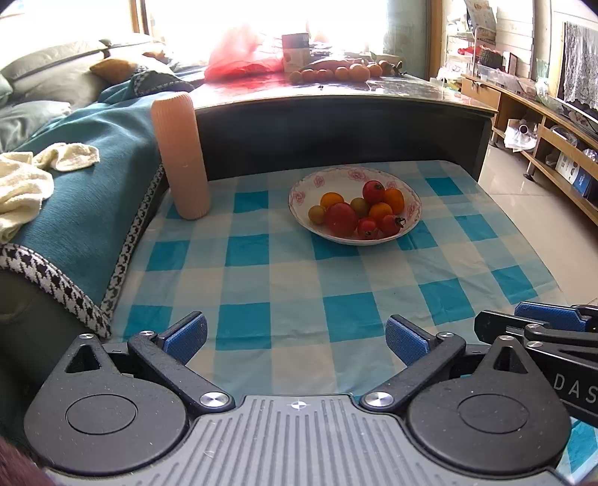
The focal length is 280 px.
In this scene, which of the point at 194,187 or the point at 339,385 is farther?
the point at 194,187

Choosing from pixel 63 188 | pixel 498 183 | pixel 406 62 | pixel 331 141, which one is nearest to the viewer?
pixel 63 188

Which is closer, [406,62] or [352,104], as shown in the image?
[352,104]

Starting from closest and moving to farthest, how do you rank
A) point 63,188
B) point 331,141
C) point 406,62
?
1. point 63,188
2. point 331,141
3. point 406,62

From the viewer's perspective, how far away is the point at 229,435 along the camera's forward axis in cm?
4.8

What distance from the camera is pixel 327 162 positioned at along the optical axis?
493 mm

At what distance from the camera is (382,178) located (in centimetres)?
42.1

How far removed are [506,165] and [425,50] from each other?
193.1 centimetres

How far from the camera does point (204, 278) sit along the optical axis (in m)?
0.33

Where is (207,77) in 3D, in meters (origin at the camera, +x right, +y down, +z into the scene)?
(-0.287, -0.550, 0.721)

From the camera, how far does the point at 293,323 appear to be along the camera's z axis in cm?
27.8

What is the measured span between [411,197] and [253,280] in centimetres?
24.9

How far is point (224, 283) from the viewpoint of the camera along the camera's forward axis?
1.049 feet

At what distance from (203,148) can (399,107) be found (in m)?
0.35

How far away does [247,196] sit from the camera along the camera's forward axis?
0.45 meters

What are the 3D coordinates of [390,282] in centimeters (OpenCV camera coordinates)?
(10.6, 3.5, 30.9)

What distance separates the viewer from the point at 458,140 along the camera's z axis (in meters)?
0.47

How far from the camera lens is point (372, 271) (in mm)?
323

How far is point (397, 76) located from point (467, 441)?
0.92 m

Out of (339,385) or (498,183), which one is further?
(498,183)

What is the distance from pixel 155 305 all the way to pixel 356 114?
41.9cm

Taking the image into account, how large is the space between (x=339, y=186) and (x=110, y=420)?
0.43 m

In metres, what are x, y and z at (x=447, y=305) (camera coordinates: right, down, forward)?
(0.167, 0.059, 0.278)
